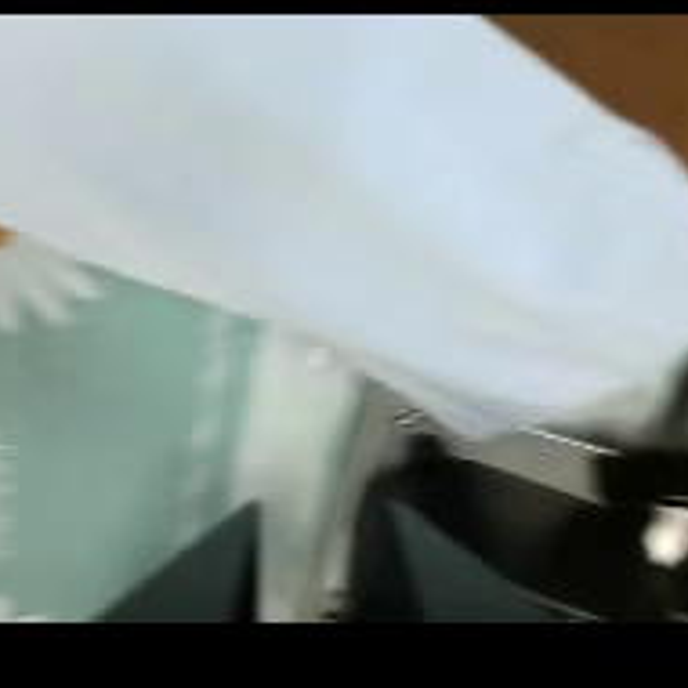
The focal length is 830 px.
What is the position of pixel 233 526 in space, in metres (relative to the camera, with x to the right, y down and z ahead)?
(-0.023, 0.039, 0.175)

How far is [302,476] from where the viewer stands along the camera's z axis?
0.453 meters

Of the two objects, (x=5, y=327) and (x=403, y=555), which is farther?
(x=5, y=327)

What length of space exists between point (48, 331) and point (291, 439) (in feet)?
0.450

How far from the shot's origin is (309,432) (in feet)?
1.438

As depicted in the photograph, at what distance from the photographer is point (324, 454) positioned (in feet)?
1.458

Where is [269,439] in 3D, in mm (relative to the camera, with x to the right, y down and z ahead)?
(-40, 52, 443)

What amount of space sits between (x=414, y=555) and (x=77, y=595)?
412mm

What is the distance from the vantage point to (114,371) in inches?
16.83

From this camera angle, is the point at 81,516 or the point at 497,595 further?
the point at 81,516

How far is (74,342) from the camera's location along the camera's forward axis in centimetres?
42.0

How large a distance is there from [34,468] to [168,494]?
0.077 metres

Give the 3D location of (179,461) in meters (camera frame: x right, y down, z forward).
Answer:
(-0.091, 0.065, 0.455)

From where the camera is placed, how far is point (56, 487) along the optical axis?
469 mm

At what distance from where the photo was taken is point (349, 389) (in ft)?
1.388

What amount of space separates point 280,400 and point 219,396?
1.28 inches

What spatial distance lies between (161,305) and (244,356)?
4.8 centimetres

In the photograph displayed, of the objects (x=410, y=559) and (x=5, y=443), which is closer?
(x=410, y=559)

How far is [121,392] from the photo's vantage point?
0.434m

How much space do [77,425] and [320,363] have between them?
141mm

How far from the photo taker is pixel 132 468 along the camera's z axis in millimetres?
459
